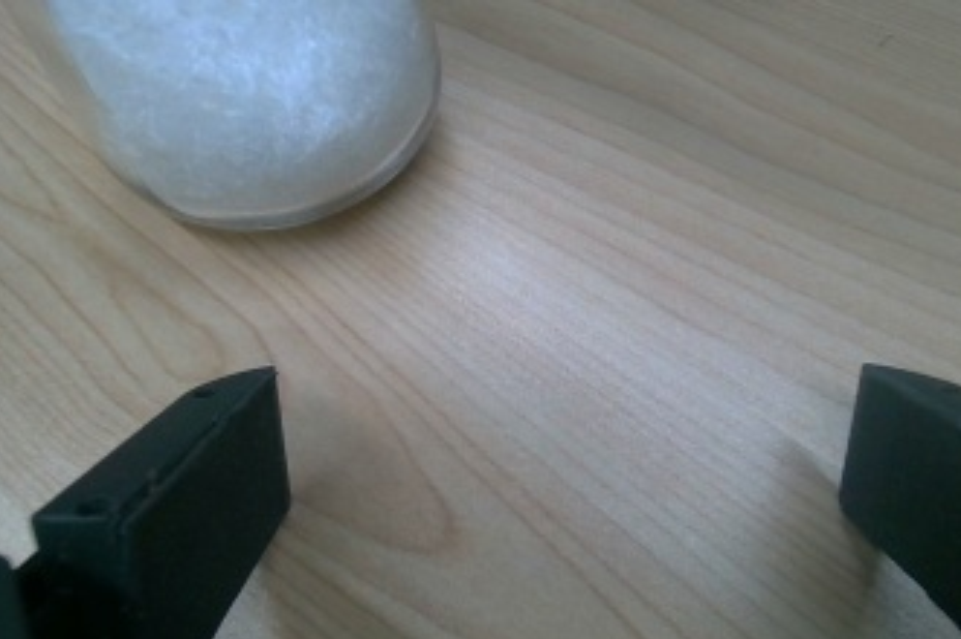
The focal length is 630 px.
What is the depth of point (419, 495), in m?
0.12
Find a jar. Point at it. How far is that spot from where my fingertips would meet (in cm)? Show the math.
Where the fingertips would meet: at (551, 386), depth ≈ 11.2 cm
Jar: at (251, 106), depth ≈ 12.0 cm
Forward = object depth - fingertip depth = 12.0 - 11.2 = 0.8 cm
Right of the fingertips ≈ -5.7 cm
Down from the fingertips ≈ -5.3 cm
Total distance = sqrt(forward^2 + right^2 + down^2) = sqrt(0.8^2 + (-5.7)^2 + (-5.3)^2) = 7.8 cm
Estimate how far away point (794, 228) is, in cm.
15.4
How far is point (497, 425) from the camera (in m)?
0.13
